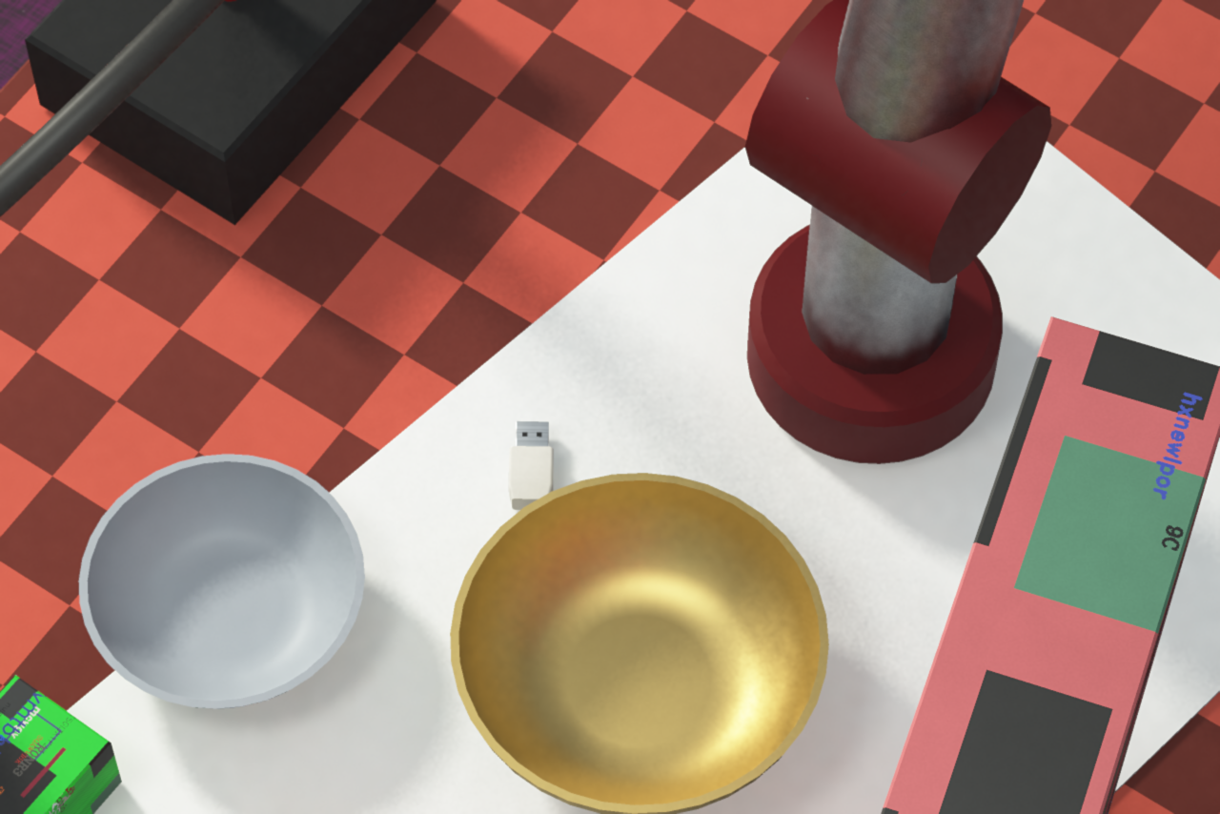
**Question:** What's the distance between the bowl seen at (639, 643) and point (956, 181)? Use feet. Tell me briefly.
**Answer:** About 0.7 feet apart.

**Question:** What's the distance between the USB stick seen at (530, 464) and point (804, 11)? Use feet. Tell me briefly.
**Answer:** About 0.8 feet apart.

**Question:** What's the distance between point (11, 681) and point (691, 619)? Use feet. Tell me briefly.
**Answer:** About 0.8 feet apart.

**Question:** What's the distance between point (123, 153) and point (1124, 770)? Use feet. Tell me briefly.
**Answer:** About 1.5 feet apart.

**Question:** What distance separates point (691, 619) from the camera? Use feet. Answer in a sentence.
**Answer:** Its depth is about 4.3 feet.

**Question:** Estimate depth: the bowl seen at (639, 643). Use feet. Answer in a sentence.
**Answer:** I'd estimate 4.3 feet.

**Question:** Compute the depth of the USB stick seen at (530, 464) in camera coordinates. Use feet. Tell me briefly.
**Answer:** About 4.4 feet from the camera.

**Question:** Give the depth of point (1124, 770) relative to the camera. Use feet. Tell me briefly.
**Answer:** Close to 4.2 feet.

